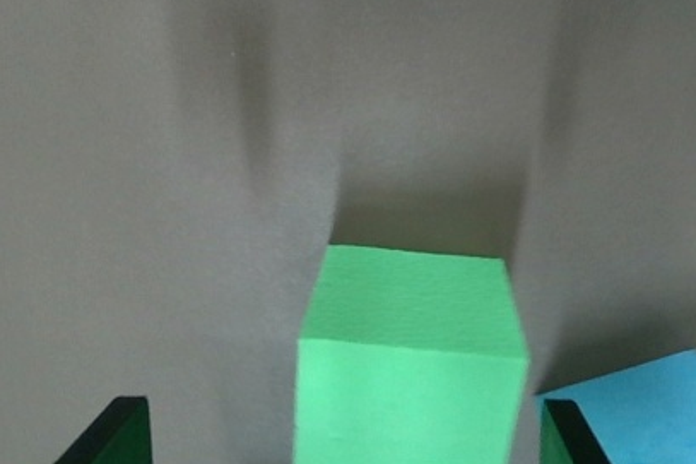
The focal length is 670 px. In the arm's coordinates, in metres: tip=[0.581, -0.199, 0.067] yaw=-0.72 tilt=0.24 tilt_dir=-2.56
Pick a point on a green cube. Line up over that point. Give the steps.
Green cube: at (407, 408)
Where the gripper would land: (351, 404)
Error right in the picture ≈ 0.015 m
Error up in the picture ≈ -0.002 m
Picture right, in the arm's axes = (cos(yaw), sin(yaw)) = (cos(-0.72), sin(-0.72)) = (0.752, -0.659)
Picture up, in the arm's axes = (-sin(yaw), cos(yaw)) = (0.659, 0.752)
Move = error right × picture right + error up × picture up = 0.015 × (0.752, -0.659) + (-0.002) × (0.659, 0.752) = (0.010, -0.011) m
New position = tip + move = (0.581, -0.199) + (0.010, -0.011) = (0.591, -0.210) m
Distance to move = √(0.010² + (-0.011)²) = 0.015 m
Lined up before moving (within 0.02 m)? 0.015 < 0.02, so yes
